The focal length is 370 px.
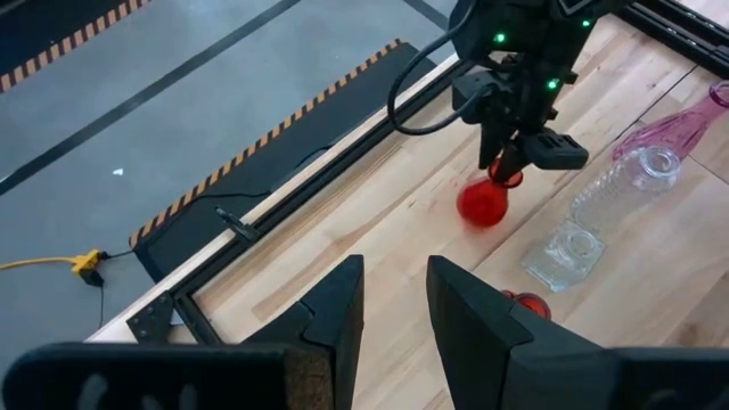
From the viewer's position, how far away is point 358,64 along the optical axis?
69.19 inches

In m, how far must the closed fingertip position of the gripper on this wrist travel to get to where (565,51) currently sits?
0.32

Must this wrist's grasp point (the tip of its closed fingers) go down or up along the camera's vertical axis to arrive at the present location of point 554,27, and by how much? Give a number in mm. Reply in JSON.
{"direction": "up", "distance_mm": 176}

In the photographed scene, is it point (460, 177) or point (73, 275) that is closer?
point (460, 177)

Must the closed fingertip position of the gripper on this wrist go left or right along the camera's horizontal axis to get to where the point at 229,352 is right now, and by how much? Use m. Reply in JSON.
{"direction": "left", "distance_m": 0.023}

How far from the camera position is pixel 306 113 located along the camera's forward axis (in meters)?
1.62

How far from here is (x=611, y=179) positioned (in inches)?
15.53

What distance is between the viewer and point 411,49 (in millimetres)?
1738

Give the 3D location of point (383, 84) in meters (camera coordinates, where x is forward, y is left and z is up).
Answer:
(1.658, -0.073, 0.556)

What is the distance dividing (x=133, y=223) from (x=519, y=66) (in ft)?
5.20

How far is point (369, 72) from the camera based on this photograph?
169.5 cm

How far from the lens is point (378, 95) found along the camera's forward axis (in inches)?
64.45

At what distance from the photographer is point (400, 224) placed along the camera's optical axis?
0.53 meters

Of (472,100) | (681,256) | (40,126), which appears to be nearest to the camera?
(472,100)

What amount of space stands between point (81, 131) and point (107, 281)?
2.510 ft

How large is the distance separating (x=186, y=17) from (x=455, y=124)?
193.5 centimetres

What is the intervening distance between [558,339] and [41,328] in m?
1.83

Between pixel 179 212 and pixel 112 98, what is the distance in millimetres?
761

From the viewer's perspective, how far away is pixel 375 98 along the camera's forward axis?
1.63 metres

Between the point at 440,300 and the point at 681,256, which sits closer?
the point at 440,300

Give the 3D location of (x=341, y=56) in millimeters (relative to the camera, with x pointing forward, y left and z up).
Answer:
(1781, 125, 736)

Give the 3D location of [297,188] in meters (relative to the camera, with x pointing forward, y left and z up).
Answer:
(0.545, 0.102, 0.029)

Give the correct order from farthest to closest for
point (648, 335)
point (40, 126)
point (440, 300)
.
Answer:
1. point (40, 126)
2. point (648, 335)
3. point (440, 300)

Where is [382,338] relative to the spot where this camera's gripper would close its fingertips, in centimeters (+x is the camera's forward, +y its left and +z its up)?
(36.2, -0.9, -14.8)

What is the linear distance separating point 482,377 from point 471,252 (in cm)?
45.7

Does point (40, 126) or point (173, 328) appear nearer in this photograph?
point (173, 328)

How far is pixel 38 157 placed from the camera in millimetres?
1629
